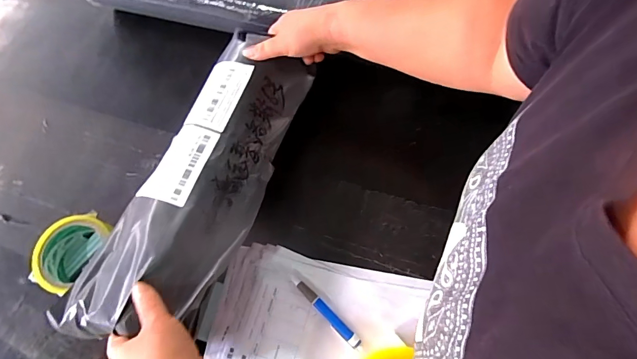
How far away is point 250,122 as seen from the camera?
48.4 cm

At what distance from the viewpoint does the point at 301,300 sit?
0.479 meters

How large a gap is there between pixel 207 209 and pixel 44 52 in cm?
47.1

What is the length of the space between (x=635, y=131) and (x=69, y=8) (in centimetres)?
84.4

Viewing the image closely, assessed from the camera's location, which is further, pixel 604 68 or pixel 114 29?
pixel 114 29

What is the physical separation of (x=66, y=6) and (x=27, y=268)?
475 mm

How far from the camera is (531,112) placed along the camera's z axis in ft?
0.909

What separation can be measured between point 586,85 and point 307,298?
367mm

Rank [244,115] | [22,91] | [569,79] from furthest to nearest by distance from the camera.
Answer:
[22,91] → [244,115] → [569,79]

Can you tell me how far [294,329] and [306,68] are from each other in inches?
13.49

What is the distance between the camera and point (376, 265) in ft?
1.650

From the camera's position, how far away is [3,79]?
0.632 meters

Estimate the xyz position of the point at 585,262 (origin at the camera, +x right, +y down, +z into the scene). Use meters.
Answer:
(0.123, 0.038, 0.175)

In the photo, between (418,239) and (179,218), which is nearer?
(179,218)

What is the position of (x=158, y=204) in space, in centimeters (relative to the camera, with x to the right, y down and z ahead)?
(-18.1, 2.8, 43.1)

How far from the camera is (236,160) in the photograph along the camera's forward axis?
470 mm

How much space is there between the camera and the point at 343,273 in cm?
49.8

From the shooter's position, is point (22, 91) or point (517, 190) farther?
point (22, 91)

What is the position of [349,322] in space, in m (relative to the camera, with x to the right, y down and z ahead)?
(0.039, 0.178, 0.473)

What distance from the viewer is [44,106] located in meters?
0.608

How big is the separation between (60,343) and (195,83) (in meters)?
0.405

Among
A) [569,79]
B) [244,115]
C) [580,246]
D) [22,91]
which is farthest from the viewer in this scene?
[22,91]

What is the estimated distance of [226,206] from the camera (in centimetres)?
45.8
